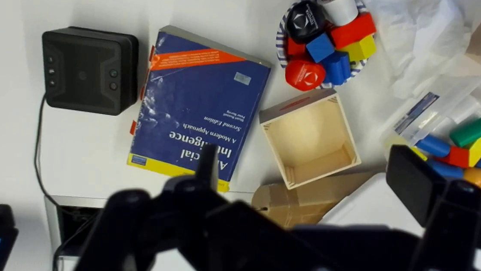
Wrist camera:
(1) how wide would u say the blue block at column 319, row 48 is
Tell me briefly.
Solution: Somewhere near 3.3 centimeters.
(2) Who's farther from the camera here, the wooden box at column 304, row 123 or the yellow block at column 362, row 49? Answer in a sentence.
Solution: It's the wooden box.
(3) Q: distance between the wooden box at column 304, row 123 and the blue block at column 319, row 48? Answer in a sentence.
Solution: That's roughly 16.6 centimeters.
(4) Estimate the real-world distance between the red block at column 346, row 33 and the yellow block at column 362, row 49. Answer in a sentence.
Solution: It comes to 3.2 centimeters.
